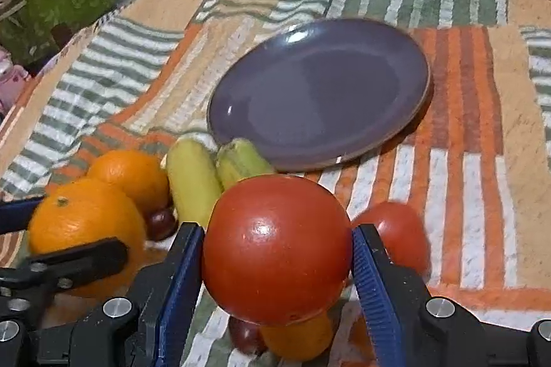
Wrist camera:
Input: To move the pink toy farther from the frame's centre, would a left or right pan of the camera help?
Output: right
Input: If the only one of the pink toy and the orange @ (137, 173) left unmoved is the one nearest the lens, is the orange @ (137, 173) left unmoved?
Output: yes
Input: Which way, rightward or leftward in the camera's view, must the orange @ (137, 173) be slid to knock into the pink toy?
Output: leftward
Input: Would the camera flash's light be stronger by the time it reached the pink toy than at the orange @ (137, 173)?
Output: no
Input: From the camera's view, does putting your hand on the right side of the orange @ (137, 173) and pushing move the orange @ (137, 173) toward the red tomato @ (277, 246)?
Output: no
